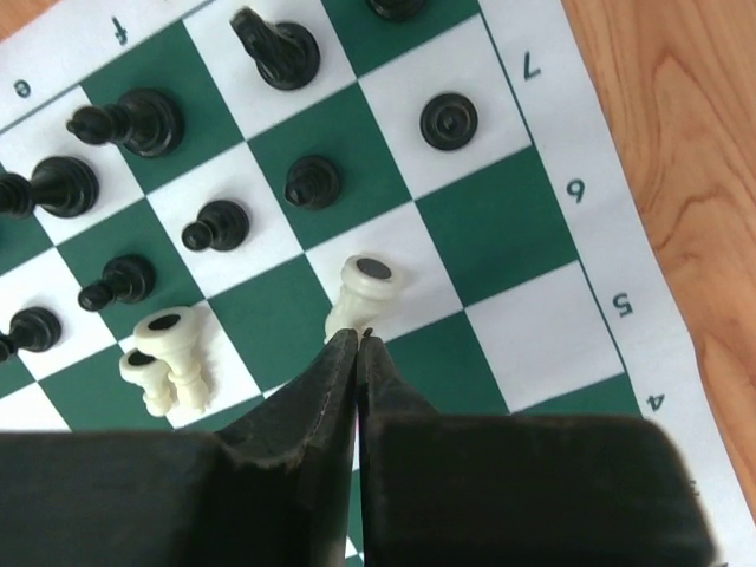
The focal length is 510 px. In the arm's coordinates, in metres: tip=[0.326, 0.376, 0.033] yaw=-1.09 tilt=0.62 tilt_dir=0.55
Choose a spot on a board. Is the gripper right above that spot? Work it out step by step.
Board: at (534, 327)
Going straight down, the gripper lands at: (361, 326)
Offset right in the image ≈ 0.054 m
Offset up in the image ≈ 0.001 m
Image right, in the arm's axes = (cos(yaw), sin(yaw)) = (cos(-1.09), sin(-1.09)) = (0.462, -0.887)
Image up, in the arm's axes = (-sin(yaw), cos(yaw)) = (0.887, 0.462)
Move = offset right × image right + offset up × image up = 0.054 × (0.462, -0.887) + 0.001 × (0.887, 0.462) = (0.026, -0.047) m
Target = tip + move = (0.326, 0.376) + (0.026, -0.047) = (0.352, 0.329) m
Length of the move = √(0.026² + (-0.047)²) = 0.054 m
Lined up (within 0.02 m)? 0.054 ≥ 0.02, so no
